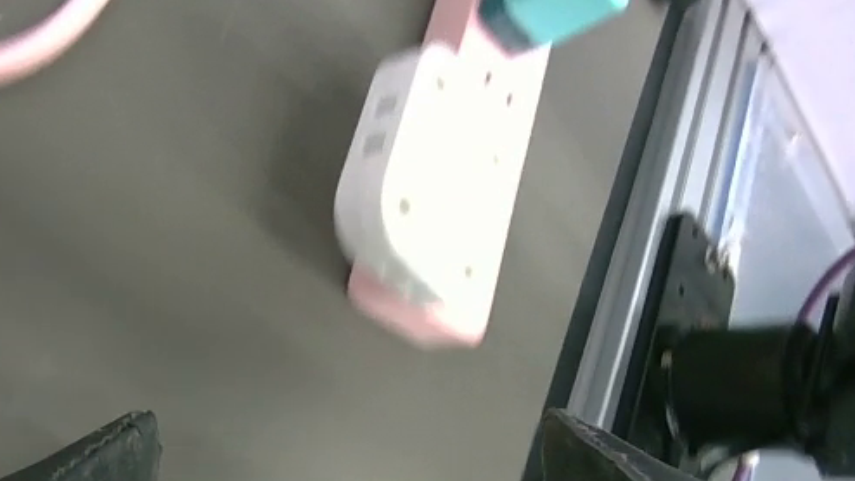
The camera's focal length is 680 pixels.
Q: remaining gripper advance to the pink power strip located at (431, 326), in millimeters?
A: 64
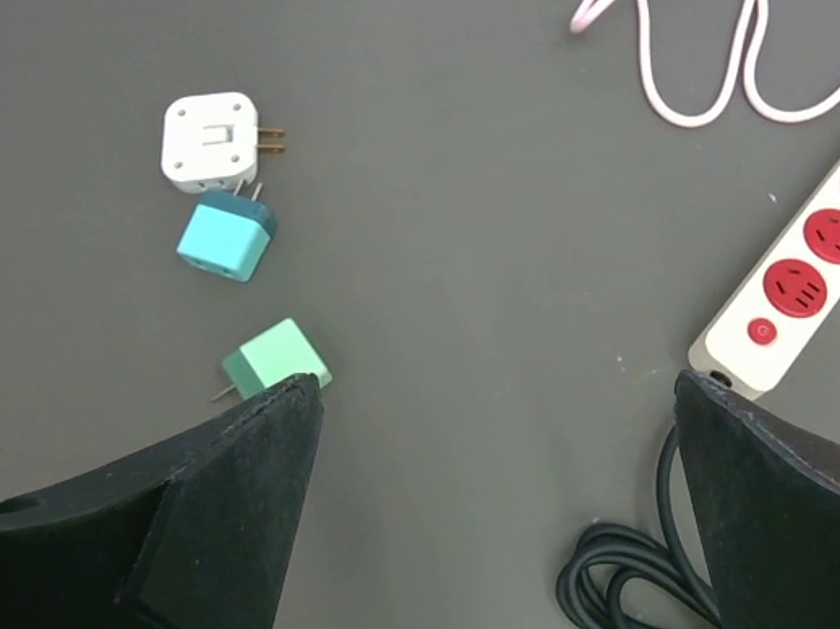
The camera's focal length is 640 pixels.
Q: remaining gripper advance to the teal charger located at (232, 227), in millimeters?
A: 192
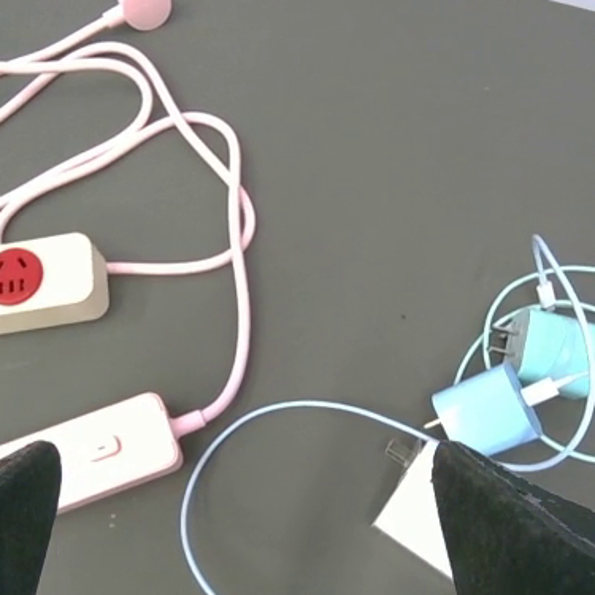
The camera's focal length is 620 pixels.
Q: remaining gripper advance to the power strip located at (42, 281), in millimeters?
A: 196
